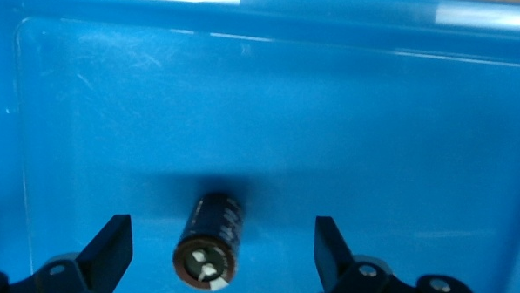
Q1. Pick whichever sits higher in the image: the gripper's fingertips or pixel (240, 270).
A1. the gripper's fingertips

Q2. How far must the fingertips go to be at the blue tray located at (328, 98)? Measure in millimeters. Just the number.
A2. 87

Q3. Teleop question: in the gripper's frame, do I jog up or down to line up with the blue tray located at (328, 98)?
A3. up

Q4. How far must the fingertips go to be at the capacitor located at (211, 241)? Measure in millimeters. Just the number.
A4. 14

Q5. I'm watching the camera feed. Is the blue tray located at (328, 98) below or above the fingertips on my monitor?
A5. above

